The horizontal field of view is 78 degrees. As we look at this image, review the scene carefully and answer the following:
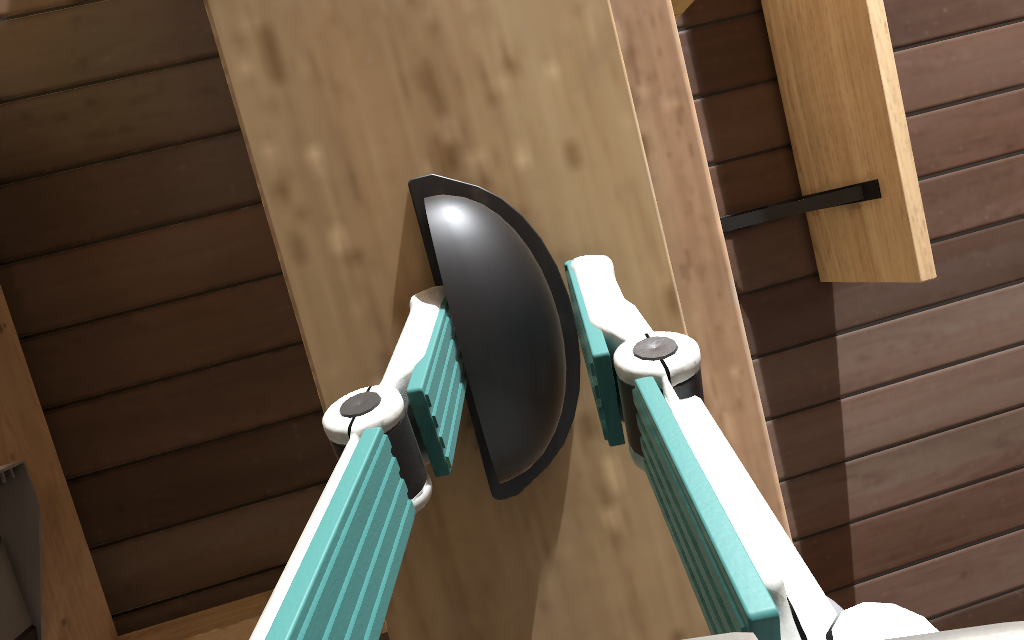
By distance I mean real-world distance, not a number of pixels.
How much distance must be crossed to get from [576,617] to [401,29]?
194 mm

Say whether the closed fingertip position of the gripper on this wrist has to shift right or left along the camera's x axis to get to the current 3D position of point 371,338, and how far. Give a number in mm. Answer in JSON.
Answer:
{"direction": "left", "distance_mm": 45}

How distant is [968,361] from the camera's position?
99.2cm

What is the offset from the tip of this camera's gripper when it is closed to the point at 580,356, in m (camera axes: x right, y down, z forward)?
(0.020, 0.007, 0.030)

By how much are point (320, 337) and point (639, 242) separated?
0.342ft

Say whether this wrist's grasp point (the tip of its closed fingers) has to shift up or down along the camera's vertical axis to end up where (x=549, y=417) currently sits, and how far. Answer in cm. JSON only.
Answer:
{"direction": "down", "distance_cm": 2.4}

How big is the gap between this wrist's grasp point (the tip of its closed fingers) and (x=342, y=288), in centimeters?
5.8

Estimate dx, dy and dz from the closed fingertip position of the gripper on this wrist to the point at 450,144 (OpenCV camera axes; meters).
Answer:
(-0.020, -0.058, 0.021)

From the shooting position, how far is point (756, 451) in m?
0.287

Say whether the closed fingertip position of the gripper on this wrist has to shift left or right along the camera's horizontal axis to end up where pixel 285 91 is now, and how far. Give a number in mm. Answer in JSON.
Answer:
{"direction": "left", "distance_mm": 68}

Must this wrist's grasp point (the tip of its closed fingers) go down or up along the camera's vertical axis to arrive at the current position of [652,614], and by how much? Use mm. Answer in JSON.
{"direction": "down", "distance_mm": 94}

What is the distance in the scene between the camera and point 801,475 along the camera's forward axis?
3.180 feet

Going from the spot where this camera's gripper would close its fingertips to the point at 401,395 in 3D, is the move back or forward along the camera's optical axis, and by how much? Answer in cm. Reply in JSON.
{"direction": "back", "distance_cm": 3.2}

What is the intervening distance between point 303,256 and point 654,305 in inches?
4.36

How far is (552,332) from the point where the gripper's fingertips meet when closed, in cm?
1.7

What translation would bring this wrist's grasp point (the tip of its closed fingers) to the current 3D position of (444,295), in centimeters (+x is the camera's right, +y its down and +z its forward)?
(-2.1, -1.2, 0.6)

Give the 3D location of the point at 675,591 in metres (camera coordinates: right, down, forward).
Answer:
(0.055, 0.091, 0.211)

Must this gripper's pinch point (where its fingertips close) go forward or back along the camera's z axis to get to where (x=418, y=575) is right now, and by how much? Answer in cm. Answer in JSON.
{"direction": "forward", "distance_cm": 2.8}

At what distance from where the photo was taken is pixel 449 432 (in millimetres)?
150

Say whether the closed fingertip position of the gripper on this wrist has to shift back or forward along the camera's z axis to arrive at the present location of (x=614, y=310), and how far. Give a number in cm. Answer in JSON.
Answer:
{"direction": "back", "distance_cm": 2.6}
